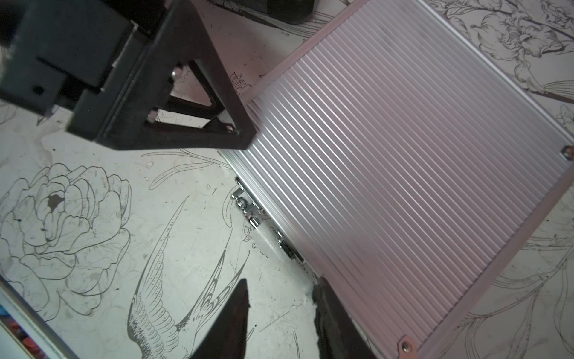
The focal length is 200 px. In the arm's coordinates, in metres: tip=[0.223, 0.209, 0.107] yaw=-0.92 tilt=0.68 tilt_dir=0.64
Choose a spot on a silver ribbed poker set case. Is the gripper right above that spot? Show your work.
Silver ribbed poker set case: at (405, 170)
Spot straight below the gripper: (282, 257)
Offset right in the image ≈ 0.089 m
Offset up in the image ≈ 0.066 m
Image right, in the arm's axes = (cos(yaw), sin(yaw)) = (cos(-0.92), sin(-0.92)) = (0.606, -0.796)
Image up, in the arm's axes = (-sin(yaw), cos(yaw)) = (0.796, 0.606)
Move = offset right × image right + offset up × image up = 0.089 × (0.606, -0.796) + 0.066 × (0.796, 0.606) = (0.106, -0.031) m
Target = tip + move = (0.223, 0.209) + (0.106, -0.031) = (0.329, 0.178) m
Distance to move = √(0.106² + (-0.031)²) = 0.110 m
Lined up (within 0.02 m)? 0.110 ≥ 0.02, so no
